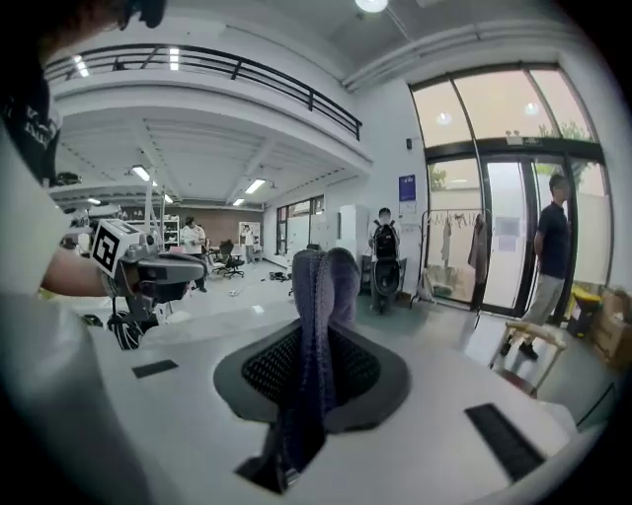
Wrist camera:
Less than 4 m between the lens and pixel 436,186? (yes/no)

Yes

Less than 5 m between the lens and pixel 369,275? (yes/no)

Yes

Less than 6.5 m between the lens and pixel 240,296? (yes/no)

Yes

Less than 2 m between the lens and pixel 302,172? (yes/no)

No

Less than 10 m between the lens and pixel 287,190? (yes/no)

Yes

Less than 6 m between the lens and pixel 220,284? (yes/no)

Yes

